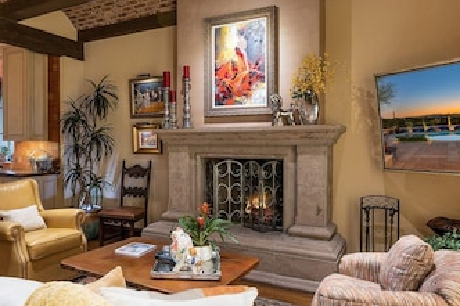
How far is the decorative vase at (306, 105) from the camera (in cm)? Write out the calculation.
Endpoints: (307, 90), (307, 124)
Actual size ≈ 32.3 cm
Apparent size = 124 - 90 = 34 px
Focal length ≈ 370 px
Distance from the camera = focal length × actual size / apparent size = 370 × 32.3 / 34 = 351.5 cm
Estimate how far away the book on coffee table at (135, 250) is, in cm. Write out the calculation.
Endpoints: (114, 249), (155, 249)
Actual size ≈ 32.0 cm
Apparent size = 155 - 114 = 41 px
Distance from the camera = focal length × actual size / apparent size = 370 × 32.0 / 41 = 288.8 cm
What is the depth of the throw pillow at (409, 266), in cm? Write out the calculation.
Endpoints: (380, 263), (434, 263)
Actual size ≈ 26.7 cm
Apparent size = 434 - 380 = 54 px
Distance from the camera = focal length × actual size / apparent size = 370 × 26.7 / 54 = 182.9 cm
